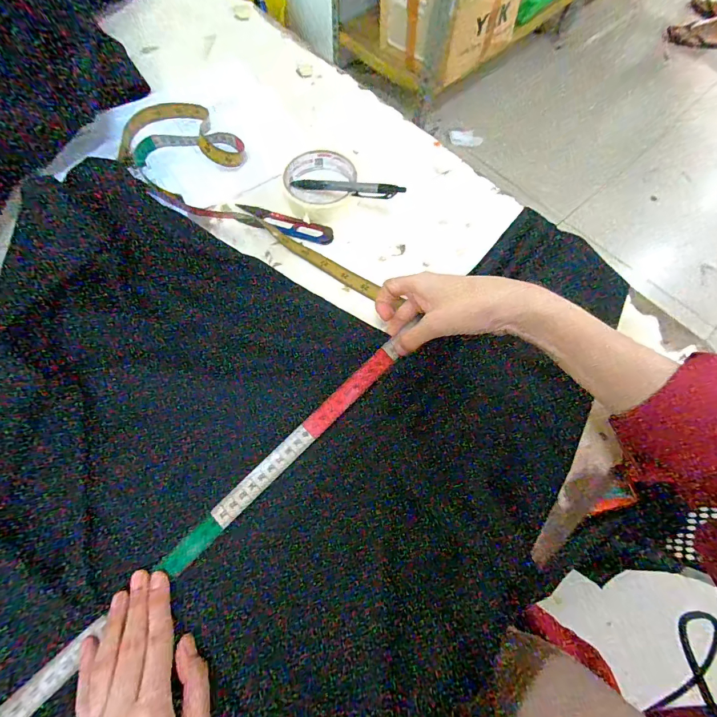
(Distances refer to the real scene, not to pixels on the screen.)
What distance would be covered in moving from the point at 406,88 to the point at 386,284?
1.44 metres

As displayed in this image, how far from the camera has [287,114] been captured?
1.579ft

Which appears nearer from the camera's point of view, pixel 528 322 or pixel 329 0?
pixel 528 322

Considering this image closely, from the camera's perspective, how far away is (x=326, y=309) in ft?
1.24

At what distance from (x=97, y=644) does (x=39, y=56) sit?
1.937 feet

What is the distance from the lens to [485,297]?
29.5 centimetres

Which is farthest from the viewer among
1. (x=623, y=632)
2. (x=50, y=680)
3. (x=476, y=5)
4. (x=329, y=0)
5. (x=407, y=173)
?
(x=329, y=0)

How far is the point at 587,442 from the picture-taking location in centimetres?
34.4

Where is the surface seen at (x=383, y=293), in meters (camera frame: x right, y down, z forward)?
(0.024, -0.061, 0.357)

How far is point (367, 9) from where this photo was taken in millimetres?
1344

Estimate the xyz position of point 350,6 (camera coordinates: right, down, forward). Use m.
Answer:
(-0.027, -1.221, 1.332)

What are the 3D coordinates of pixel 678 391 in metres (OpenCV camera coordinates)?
(0.254, 0.026, 0.304)

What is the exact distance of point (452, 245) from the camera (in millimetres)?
419

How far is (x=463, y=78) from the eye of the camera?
1357mm

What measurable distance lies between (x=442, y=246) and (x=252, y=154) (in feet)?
0.83

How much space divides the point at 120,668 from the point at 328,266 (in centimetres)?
36.2

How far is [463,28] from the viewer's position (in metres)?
1.24

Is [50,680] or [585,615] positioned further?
[585,615]

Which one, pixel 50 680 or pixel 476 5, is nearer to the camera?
pixel 50 680

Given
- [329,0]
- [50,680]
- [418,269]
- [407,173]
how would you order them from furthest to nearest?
1. [329,0]
2. [407,173]
3. [418,269]
4. [50,680]

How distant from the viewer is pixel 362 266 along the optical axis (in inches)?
16.32

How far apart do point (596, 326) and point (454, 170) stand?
0.925ft

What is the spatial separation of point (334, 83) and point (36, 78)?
1.124ft
